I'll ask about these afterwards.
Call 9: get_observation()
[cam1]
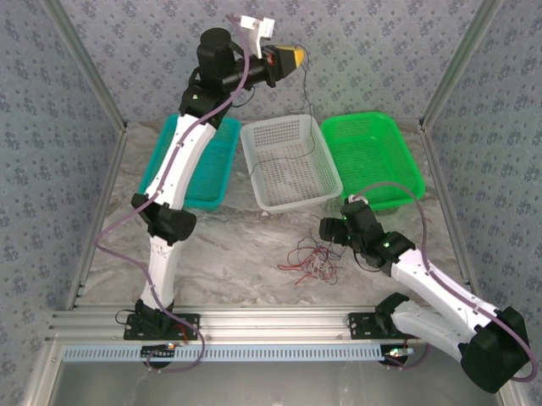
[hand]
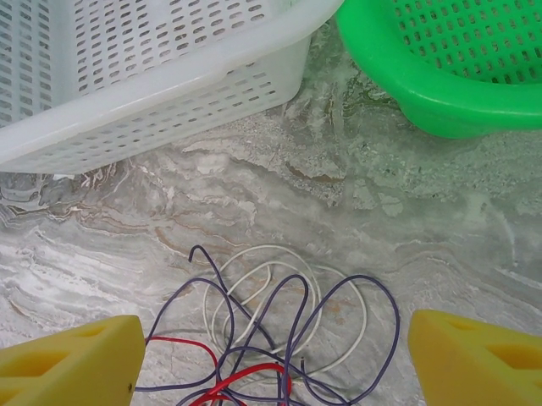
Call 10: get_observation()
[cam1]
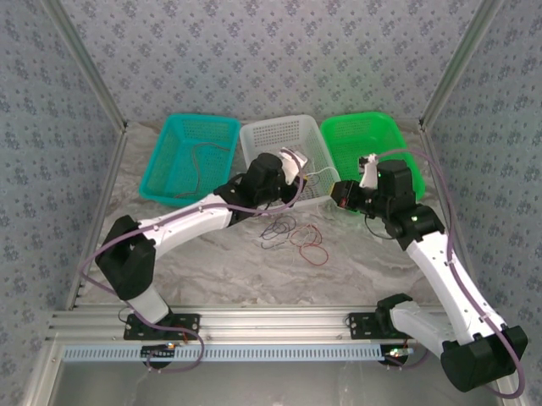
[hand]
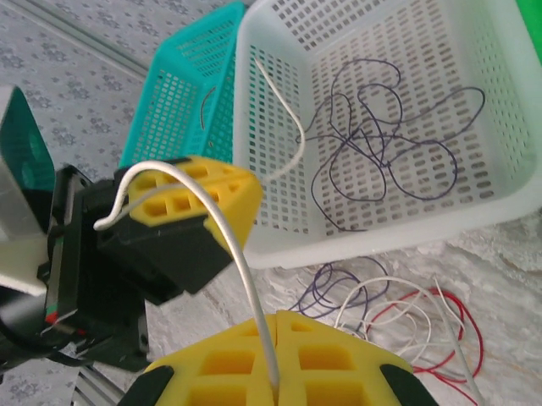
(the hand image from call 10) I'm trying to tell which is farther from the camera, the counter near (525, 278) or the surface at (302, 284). It's the surface at (302, 284).
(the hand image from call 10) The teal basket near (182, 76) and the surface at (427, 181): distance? I'd say 0.516 metres.
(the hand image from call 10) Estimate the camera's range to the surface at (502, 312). I'd estimate 0.258 metres.
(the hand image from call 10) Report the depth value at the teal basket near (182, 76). Maybe 0.647 metres.
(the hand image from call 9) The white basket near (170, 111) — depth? I'd estimate 0.177 metres.
